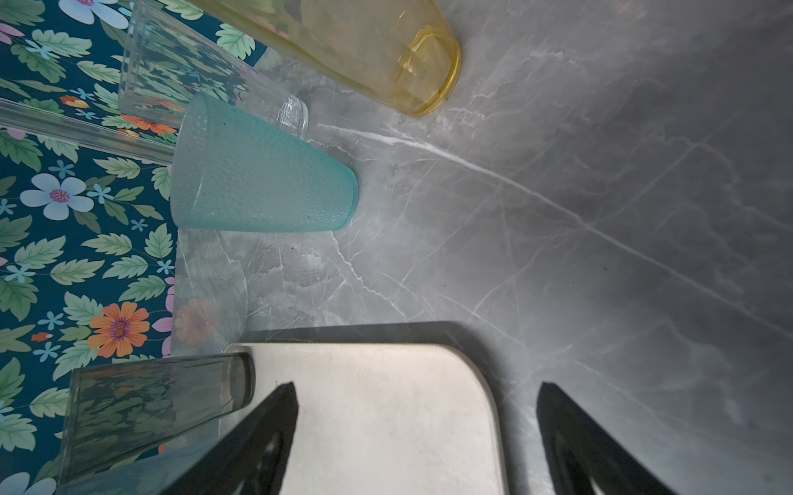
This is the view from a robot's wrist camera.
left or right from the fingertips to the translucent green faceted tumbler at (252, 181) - Left.
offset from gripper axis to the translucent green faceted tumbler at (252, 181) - 9.6 cm left, 4.1 cm up.
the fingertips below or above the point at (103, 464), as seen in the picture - Above.
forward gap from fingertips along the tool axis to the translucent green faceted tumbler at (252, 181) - 10.6 cm.
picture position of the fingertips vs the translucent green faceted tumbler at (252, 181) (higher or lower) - Lower.
